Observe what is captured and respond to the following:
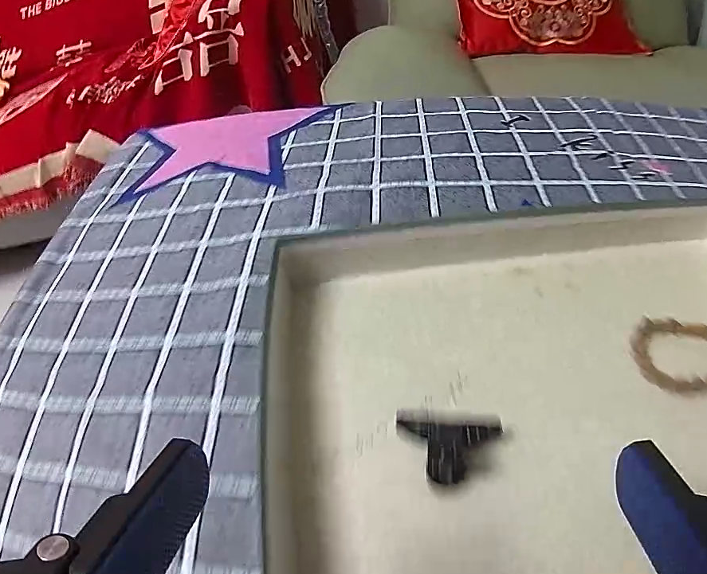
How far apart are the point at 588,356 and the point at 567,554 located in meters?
0.102

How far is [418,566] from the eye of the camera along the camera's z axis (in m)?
0.165

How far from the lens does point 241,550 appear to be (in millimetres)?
179

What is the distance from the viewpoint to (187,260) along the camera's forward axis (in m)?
0.317

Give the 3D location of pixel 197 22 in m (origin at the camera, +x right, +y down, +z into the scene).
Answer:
(-0.282, -0.456, 0.737)

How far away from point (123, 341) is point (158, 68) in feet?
2.429

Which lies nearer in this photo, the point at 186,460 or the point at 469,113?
the point at 186,460

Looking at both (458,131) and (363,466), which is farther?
(458,131)

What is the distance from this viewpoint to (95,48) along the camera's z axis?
3.996 ft

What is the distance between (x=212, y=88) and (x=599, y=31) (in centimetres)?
76.5

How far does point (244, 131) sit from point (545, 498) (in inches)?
15.91

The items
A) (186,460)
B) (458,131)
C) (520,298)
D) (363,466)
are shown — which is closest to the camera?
(186,460)

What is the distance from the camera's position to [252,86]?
805 millimetres

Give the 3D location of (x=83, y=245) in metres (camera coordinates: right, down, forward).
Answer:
(-0.214, -0.033, 0.345)

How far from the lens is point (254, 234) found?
326mm

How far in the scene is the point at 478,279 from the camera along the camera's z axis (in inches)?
10.58

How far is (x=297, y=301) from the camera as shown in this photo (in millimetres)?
266

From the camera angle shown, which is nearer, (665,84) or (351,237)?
(351,237)

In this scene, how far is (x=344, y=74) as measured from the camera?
68.2 cm

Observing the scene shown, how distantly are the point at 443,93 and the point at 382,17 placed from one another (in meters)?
0.958

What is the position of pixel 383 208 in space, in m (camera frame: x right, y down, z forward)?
(0.020, -0.053, 0.328)

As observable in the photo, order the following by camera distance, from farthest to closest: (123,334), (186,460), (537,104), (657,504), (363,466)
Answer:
(537,104)
(123,334)
(363,466)
(186,460)
(657,504)

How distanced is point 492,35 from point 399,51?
0.269m
